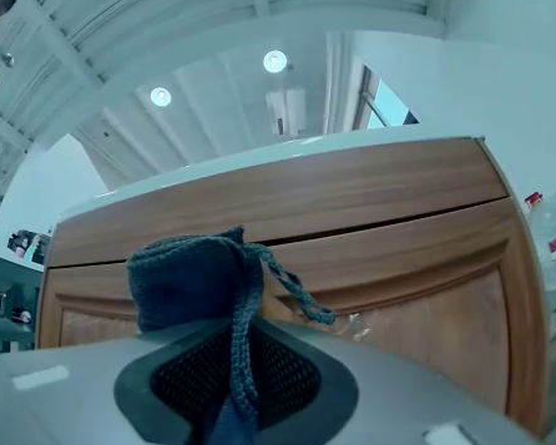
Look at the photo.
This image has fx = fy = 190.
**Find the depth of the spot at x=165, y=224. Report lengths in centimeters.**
14.8cm.

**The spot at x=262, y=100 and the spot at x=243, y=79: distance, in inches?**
34.5in.

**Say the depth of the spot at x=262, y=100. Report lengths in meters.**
5.120m.

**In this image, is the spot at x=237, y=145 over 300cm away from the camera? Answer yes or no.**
Yes.

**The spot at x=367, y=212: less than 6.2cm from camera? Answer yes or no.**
No.

